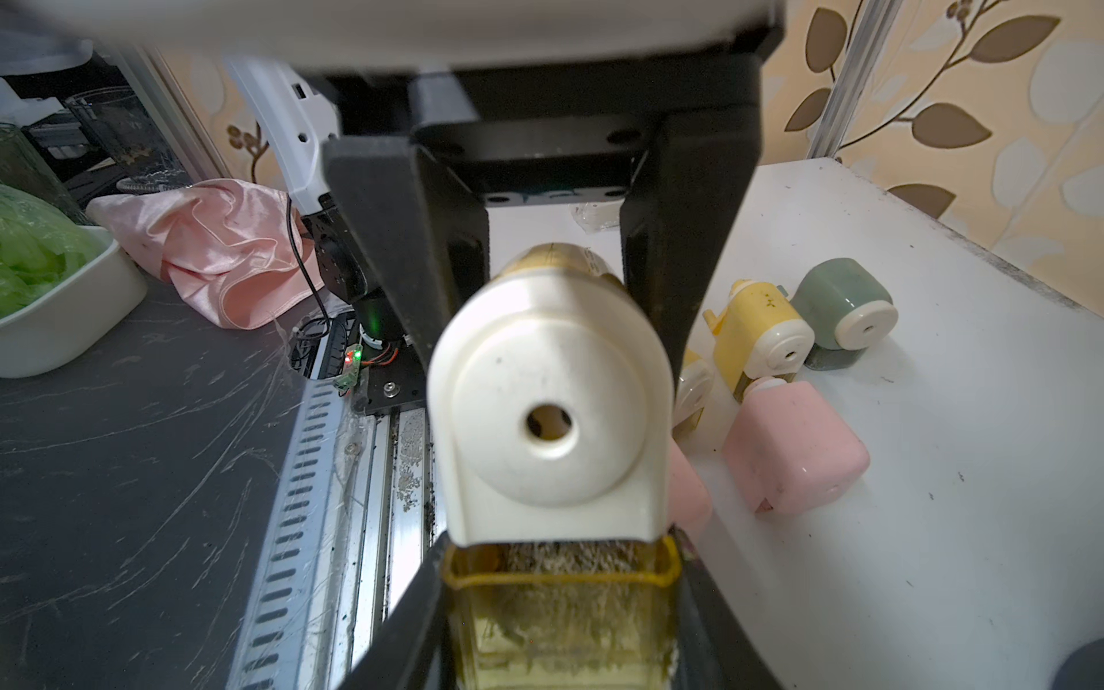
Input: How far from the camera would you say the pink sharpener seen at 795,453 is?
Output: Maybe 236 millimetres.
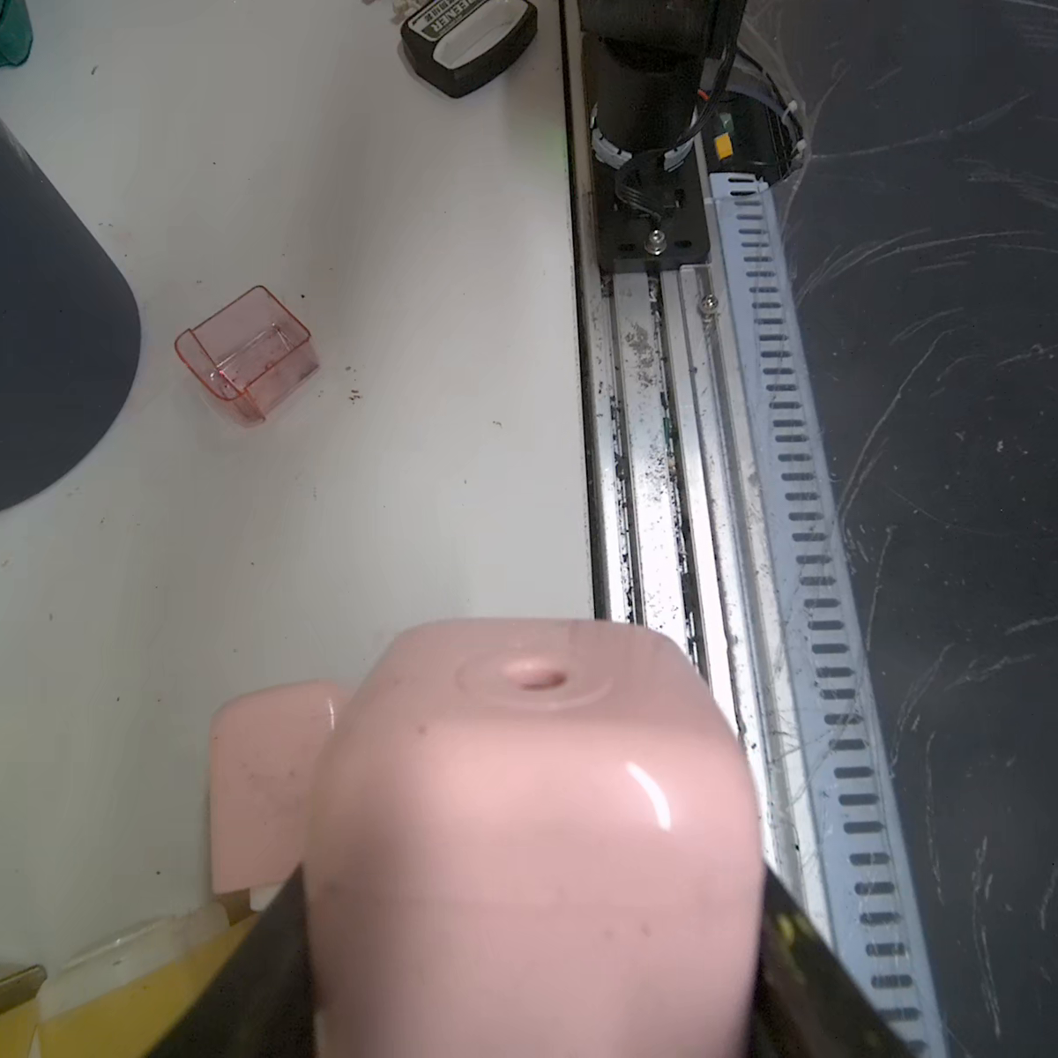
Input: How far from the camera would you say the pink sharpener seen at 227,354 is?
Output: Maybe 363 millimetres.
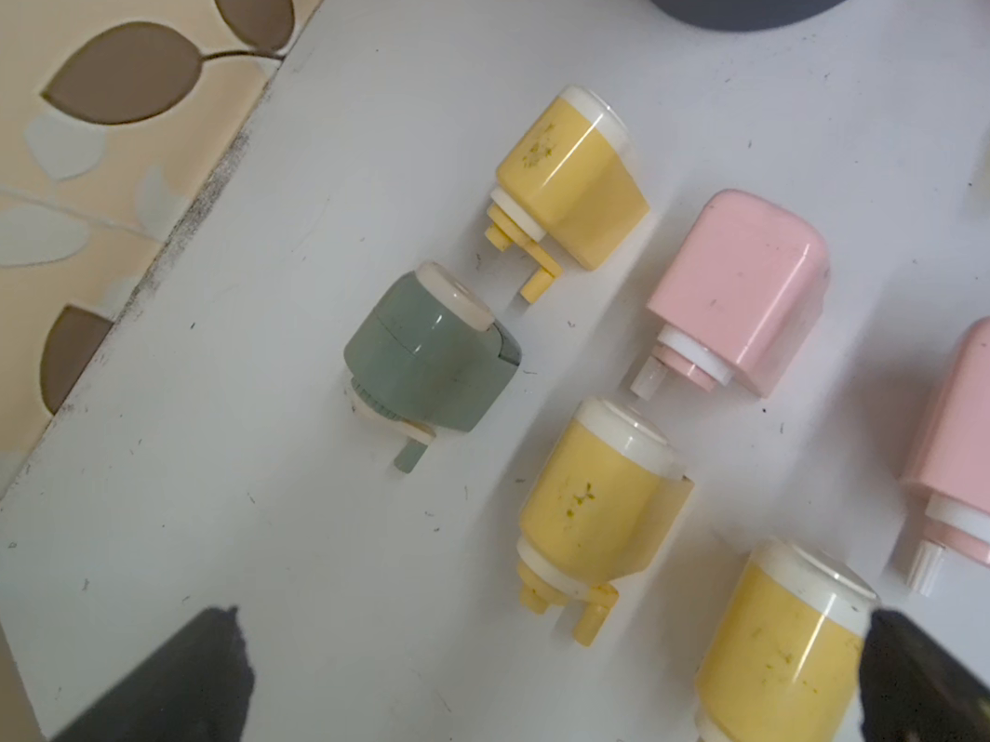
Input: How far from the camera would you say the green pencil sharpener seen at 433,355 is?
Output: Maybe 307 millimetres.
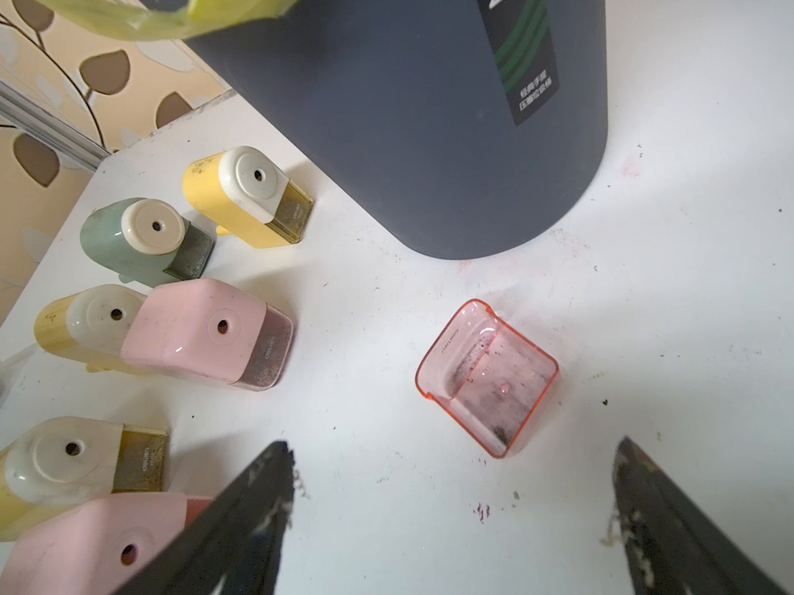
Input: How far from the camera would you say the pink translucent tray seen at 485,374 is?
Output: Maybe 217 millimetres.
